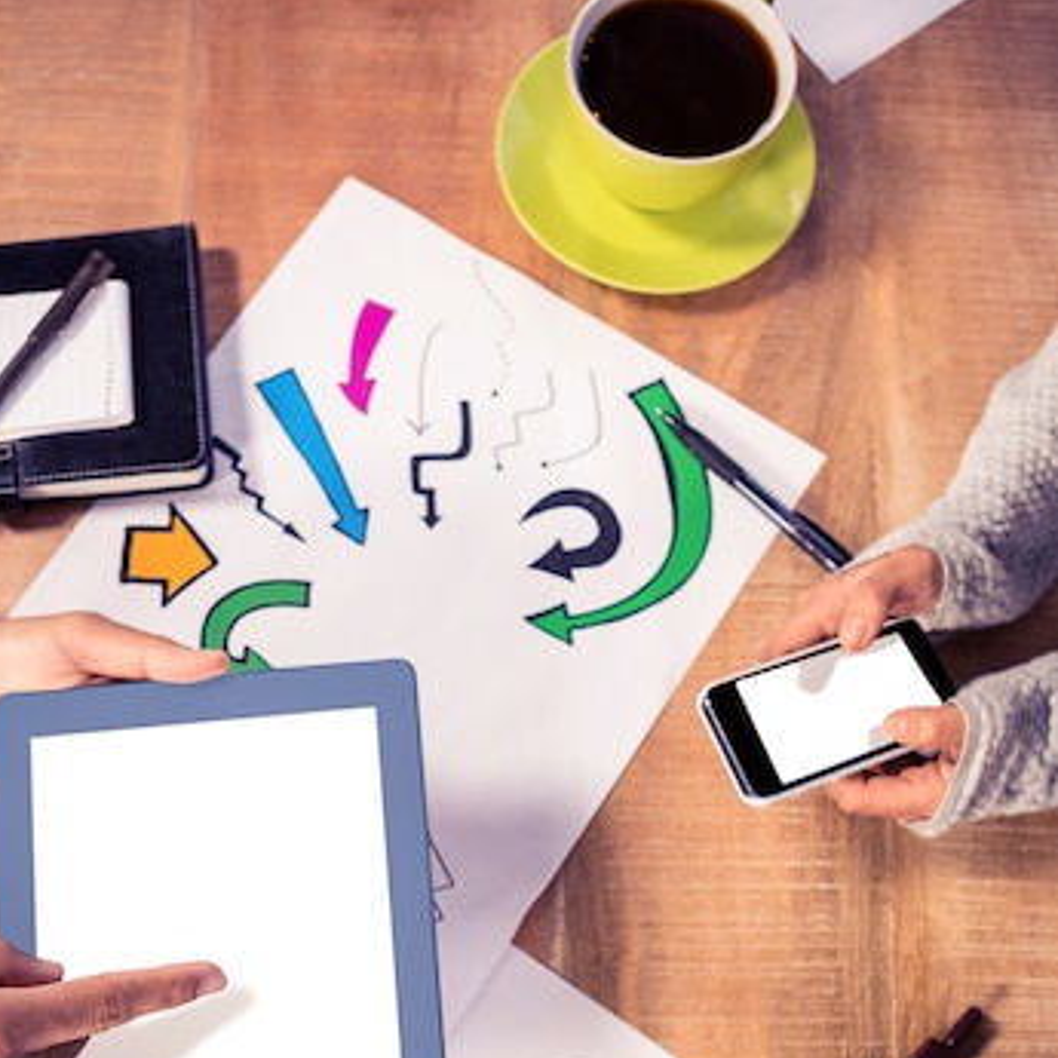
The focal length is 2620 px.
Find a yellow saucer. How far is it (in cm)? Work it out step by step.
Position in the image: (630, 228)
Edge pixels: (498, 161), (789, 237)
Span in the image = √((789 - 498)² + (237 - 161)²) = 301 px
Real span ≈ 14.6 cm
Distance from the camera = focal length × real span / span in the image = 2620 × 14.6 / 301 = 127.1 cm
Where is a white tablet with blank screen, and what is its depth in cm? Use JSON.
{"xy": [253, 900], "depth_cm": 109.7}
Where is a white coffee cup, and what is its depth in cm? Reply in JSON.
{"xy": [663, 90], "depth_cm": 122.2}
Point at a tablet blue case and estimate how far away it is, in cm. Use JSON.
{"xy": [406, 930], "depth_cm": 108.7}
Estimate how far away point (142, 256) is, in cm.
125.6
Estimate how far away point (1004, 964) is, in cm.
122.6
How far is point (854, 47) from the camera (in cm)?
129.7
